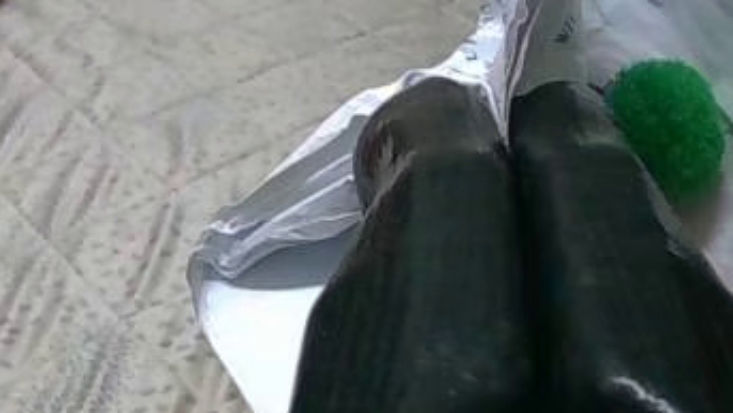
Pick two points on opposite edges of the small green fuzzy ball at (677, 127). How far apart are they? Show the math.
Real span ≈ 2.0 cm
Endpoints: (638, 63), (712, 185)
Span in pixels = sqrt((712 - 638)^2 + (185 - 63)^2) = 143 px
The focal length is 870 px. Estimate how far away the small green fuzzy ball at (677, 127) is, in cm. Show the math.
Distance from the camera = focal length * real span / span in pixels = 870 * 2.0 / 143 = 12.2 cm
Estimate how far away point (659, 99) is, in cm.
11.6
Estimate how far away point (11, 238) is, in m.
0.621
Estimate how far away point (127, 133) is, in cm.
73.0
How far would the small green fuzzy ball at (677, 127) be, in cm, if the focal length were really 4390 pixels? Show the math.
Distance from the camera = focal length * real span / span in pixels = 4390 * 2.0 / 143 = 61.4 cm
